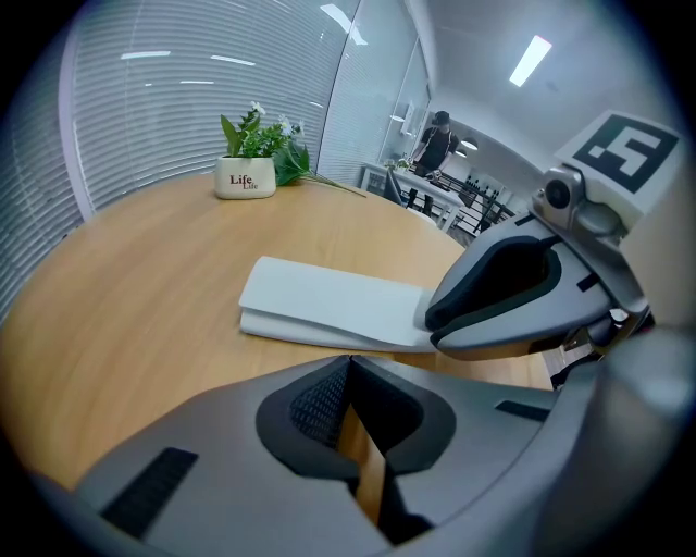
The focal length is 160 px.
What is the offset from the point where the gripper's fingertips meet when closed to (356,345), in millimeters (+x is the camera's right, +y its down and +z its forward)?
(-2, -3, 7)

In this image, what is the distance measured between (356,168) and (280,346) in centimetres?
167.1

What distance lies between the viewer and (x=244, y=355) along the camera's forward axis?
98 mm

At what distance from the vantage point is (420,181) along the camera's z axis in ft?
4.684

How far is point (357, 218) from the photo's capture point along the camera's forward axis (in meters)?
0.316

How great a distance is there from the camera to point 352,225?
0.933 feet

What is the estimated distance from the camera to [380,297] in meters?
0.136

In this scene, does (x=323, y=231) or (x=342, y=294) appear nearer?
(x=342, y=294)

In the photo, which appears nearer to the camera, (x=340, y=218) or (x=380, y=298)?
(x=380, y=298)

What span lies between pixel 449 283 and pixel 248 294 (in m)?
0.145

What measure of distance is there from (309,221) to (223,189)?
188 mm

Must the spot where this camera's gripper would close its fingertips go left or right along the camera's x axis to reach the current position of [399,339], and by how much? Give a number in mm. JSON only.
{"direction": "right", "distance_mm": 30}

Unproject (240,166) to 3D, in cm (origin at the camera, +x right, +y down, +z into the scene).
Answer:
(-19.4, -20.2, 23.1)

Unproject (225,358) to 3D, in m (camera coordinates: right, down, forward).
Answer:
(-0.085, 0.056, 0.092)

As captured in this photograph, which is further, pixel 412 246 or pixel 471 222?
pixel 471 222

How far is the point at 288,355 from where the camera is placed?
0.107m

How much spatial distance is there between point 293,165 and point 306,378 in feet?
1.603

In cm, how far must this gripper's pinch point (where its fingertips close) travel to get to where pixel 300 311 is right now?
5.1

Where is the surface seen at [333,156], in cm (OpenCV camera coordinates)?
(-10.8, -87.6, 101.2)

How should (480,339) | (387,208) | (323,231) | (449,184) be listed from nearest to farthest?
1. (480,339)
2. (323,231)
3. (387,208)
4. (449,184)

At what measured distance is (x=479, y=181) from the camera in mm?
3506

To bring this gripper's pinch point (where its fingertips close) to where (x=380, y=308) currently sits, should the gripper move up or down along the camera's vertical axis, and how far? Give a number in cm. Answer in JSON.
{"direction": "up", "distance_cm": 2.9}

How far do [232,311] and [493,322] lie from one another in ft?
0.592

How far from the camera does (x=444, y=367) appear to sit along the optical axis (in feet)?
0.427

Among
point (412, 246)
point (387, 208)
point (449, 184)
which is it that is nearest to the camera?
point (412, 246)

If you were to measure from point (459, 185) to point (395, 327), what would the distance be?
4780 millimetres

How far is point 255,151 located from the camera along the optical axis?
22.9 cm
